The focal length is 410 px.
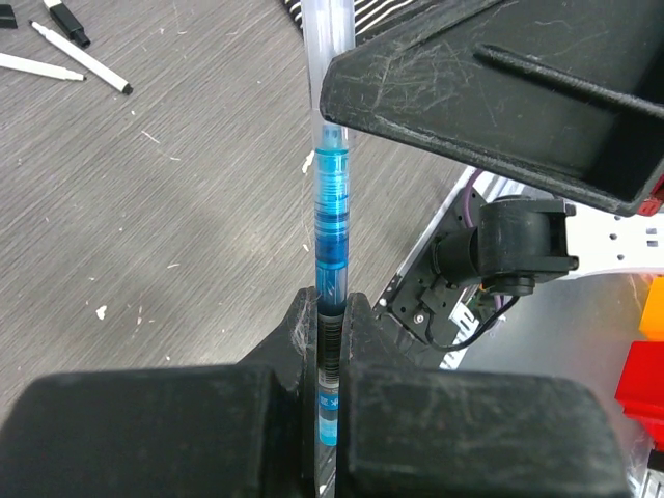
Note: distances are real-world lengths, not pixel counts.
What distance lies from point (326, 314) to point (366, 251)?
31.2 cm

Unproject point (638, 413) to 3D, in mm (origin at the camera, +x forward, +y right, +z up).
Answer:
(579, 441, -234)

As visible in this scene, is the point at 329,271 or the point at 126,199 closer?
the point at 329,271

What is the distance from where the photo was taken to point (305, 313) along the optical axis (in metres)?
0.112

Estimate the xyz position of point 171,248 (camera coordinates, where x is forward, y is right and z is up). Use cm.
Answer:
(34.6, -13.7, 0.2)

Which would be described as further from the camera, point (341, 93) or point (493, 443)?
point (341, 93)

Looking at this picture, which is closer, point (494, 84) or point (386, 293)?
point (494, 84)

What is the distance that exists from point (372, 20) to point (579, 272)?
35.3cm

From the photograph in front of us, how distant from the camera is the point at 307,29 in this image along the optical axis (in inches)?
3.61

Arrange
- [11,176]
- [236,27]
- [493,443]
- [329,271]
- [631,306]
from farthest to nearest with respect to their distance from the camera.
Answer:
[631,306]
[236,27]
[11,176]
[329,271]
[493,443]

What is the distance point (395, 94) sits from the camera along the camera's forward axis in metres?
0.092

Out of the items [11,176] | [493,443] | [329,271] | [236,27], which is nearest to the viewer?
[493,443]

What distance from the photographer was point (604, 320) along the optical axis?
0.601 m

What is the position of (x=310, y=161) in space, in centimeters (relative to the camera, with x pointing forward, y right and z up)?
(42.0, -2.2, 9.2)

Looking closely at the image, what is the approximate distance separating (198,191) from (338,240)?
282 millimetres

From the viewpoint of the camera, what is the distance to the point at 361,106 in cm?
9.2

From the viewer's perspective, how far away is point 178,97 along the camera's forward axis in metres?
0.368

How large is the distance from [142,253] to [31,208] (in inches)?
3.34

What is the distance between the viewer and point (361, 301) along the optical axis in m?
0.125

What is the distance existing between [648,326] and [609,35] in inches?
28.75

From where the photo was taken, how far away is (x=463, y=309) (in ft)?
1.584

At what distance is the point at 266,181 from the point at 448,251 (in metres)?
0.205

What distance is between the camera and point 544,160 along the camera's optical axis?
103 mm
